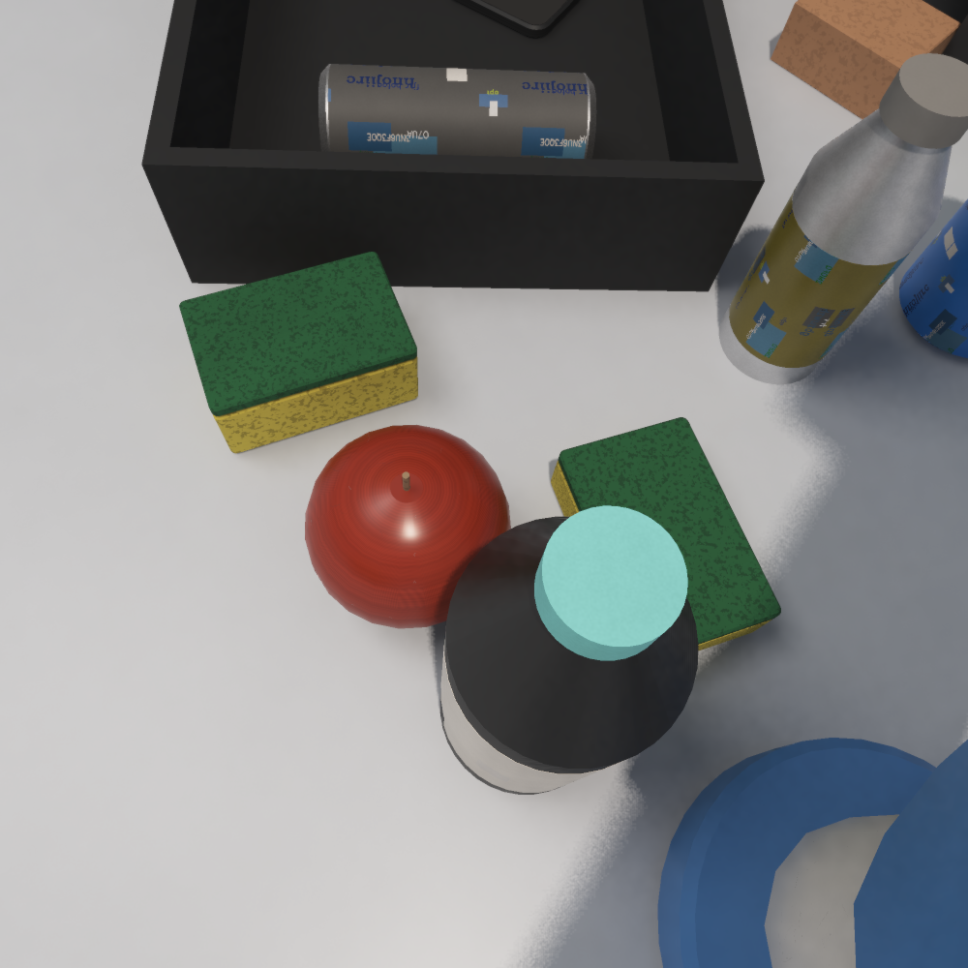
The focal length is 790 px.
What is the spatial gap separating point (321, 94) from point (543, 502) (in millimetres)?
220

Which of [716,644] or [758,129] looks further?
[758,129]

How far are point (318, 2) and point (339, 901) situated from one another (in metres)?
0.481

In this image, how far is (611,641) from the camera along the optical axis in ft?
0.509

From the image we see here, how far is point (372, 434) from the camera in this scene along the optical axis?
0.293 metres

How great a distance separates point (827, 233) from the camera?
30.2cm

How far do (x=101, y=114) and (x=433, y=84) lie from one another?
0.192 m

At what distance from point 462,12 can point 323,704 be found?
1.353 feet

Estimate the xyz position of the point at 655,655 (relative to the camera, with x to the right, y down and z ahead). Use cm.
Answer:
(3.9, 3.9, 18.1)

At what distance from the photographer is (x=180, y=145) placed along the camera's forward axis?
33.9 centimetres

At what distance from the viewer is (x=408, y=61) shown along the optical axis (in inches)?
18.06

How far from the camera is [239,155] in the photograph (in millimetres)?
326

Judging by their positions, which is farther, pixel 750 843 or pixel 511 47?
pixel 511 47

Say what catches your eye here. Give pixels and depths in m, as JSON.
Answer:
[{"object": "box", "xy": [859, 45], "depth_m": 0.441}, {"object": "can", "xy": [456, 111], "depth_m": 0.377}]

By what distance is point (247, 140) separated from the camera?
1.396ft

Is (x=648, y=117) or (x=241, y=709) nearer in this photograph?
(x=241, y=709)

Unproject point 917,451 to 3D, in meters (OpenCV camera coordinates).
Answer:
(0.206, -0.015, 0.375)

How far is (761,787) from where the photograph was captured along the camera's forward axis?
0.275m
